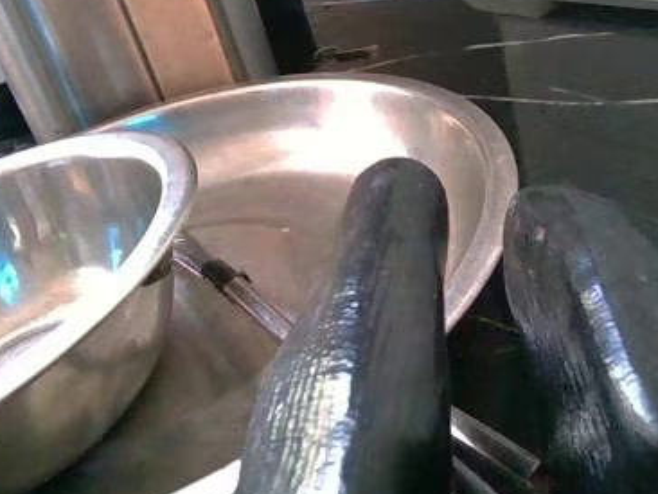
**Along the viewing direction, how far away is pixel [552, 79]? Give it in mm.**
294 mm

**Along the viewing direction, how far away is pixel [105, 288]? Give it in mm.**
136 mm

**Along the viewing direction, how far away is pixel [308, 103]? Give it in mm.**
255 mm

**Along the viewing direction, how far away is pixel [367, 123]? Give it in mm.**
236 mm

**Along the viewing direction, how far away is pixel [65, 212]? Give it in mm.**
211 mm

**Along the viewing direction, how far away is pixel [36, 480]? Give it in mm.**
153 mm

